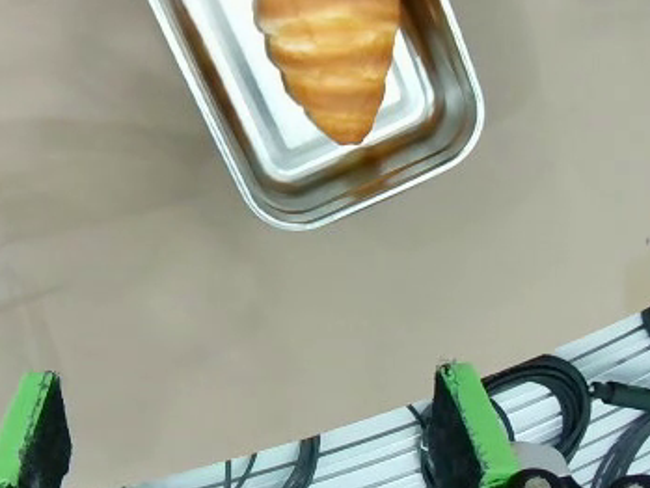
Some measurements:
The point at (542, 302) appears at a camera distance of 43.2 cm.
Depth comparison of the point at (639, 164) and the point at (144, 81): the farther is the point at (639, 164).
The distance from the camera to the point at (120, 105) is 35.1 cm.
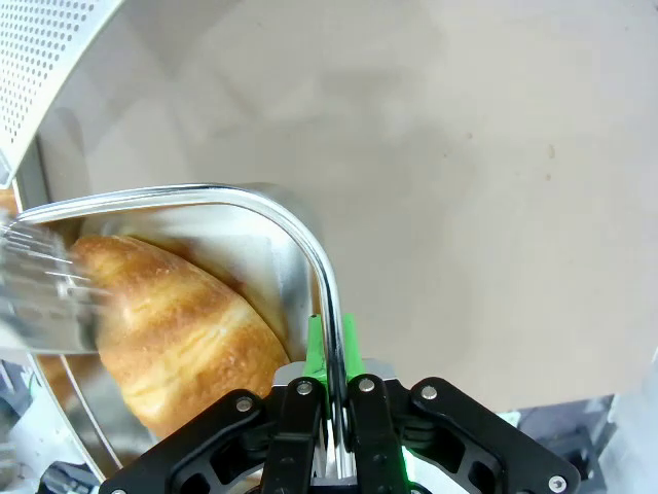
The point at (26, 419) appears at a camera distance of 54.3 cm.
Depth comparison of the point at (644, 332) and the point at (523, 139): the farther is the point at (644, 332).
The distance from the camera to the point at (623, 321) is 32.9 cm.
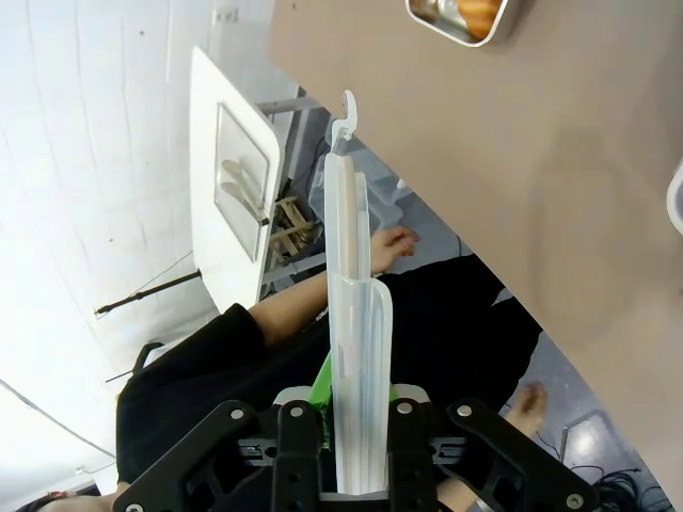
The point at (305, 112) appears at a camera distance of 216.1 cm.
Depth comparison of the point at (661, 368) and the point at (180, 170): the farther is the point at (180, 170).
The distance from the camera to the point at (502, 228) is 46.8 cm.
